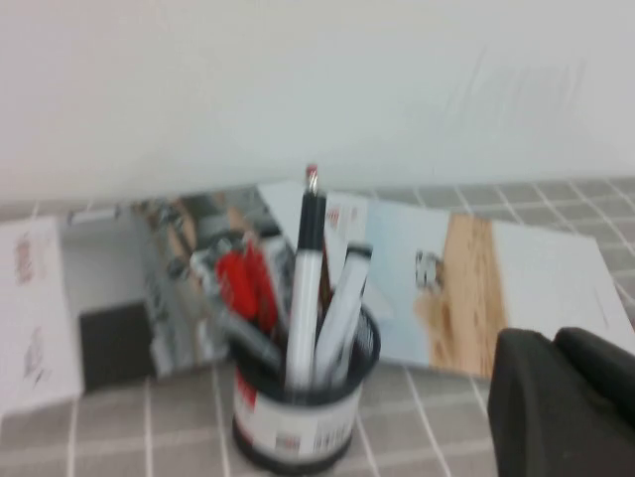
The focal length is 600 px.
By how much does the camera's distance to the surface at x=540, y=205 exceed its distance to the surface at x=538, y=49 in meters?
0.089 metres

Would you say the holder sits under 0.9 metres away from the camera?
yes

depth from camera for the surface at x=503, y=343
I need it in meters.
0.111 metres

